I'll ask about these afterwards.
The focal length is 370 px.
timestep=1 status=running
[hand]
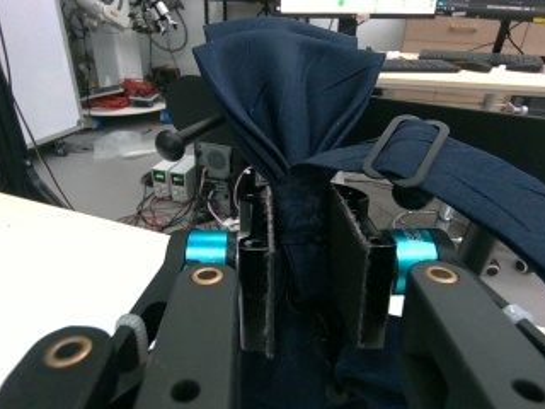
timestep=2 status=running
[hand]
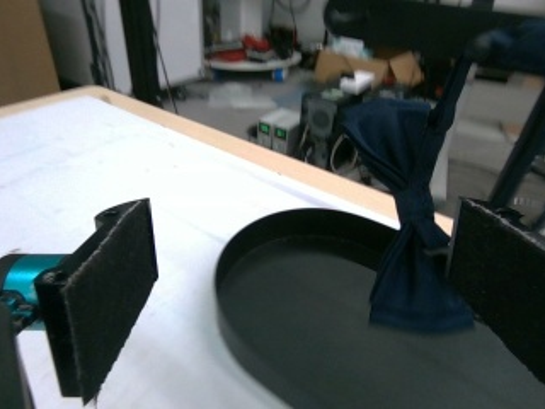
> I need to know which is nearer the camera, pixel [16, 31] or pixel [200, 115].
Pixel [16, 31]
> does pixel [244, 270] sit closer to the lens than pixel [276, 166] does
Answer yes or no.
Yes
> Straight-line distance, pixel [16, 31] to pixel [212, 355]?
183.7 cm
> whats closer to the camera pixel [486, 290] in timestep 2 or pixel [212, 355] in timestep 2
Pixel [486, 290] in timestep 2
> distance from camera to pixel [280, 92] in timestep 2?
254.5 cm
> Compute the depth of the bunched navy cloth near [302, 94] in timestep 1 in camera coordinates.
10.1 cm
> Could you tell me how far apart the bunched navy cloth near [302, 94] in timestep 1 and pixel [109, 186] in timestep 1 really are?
187.4 cm
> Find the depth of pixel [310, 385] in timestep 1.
9.7 cm
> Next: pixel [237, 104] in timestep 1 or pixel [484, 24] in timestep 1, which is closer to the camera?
Pixel [237, 104] in timestep 1
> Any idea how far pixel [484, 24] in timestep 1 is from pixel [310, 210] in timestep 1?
220.5 cm
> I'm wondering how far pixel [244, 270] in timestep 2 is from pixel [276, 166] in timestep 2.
18.1 cm
